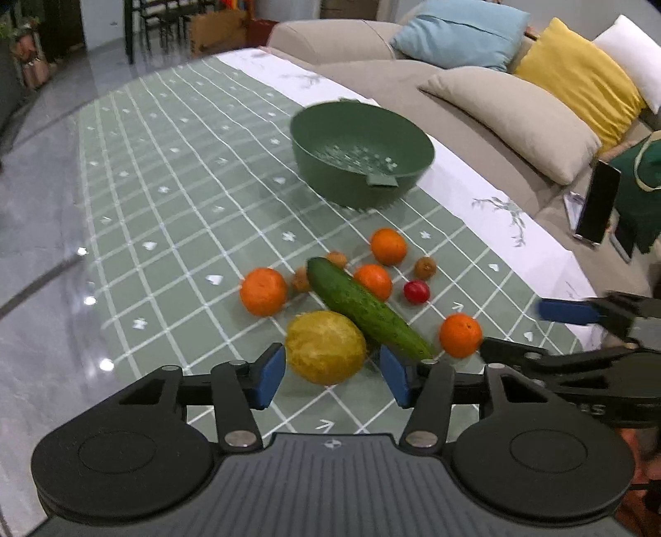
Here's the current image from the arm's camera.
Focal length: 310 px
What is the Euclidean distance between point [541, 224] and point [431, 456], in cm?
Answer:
56
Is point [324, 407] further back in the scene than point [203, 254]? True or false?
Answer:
False
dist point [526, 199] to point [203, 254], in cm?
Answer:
57
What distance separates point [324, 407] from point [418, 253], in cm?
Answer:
21
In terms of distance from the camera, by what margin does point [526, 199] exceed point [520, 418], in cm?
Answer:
45
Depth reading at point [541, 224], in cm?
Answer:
46
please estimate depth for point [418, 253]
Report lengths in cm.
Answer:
37
